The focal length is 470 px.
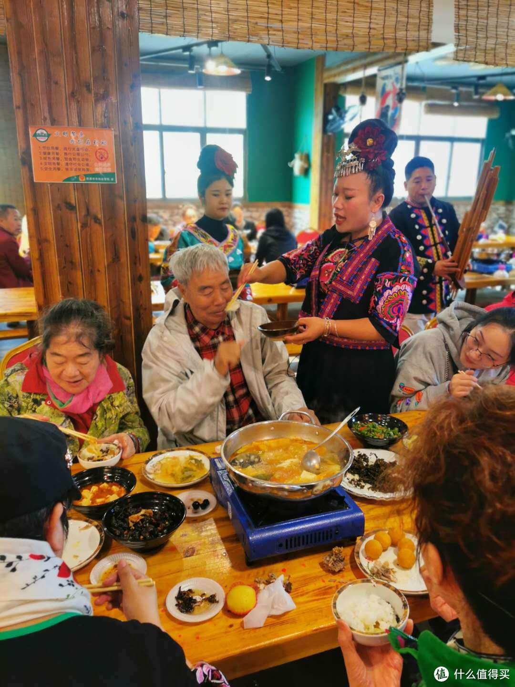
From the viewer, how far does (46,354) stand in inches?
76.0

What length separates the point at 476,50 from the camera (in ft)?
9.70

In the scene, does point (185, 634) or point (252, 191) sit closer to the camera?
point (185, 634)

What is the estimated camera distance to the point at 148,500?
1484mm

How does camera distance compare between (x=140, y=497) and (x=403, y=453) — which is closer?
(x=403, y=453)

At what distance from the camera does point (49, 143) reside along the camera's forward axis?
215 cm

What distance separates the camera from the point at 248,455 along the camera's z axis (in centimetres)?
151

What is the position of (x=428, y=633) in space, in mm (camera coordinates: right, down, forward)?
(312, 528, 863)

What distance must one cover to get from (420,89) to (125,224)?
10.8 meters

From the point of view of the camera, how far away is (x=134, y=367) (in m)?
2.60

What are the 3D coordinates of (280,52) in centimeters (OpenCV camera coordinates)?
(45, -583, 949)

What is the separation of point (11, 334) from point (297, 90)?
8724 millimetres

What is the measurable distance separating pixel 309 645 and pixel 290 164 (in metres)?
10.6

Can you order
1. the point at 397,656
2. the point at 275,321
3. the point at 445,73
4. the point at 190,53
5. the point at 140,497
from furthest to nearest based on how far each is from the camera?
1. the point at 445,73
2. the point at 190,53
3. the point at 275,321
4. the point at 140,497
5. the point at 397,656

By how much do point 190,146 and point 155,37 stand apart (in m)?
2.59

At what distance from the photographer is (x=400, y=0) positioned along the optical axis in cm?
268

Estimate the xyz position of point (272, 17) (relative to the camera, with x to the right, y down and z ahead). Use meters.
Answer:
(0.08, -1.69, 2.46)

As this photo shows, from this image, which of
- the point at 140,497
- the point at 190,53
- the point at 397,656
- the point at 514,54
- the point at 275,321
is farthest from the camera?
the point at 190,53

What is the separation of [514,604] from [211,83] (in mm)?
10890

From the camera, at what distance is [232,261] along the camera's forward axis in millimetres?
3211

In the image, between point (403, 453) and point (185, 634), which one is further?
point (185, 634)

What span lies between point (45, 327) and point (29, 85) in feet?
3.58

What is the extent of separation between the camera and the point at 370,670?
3.47 feet
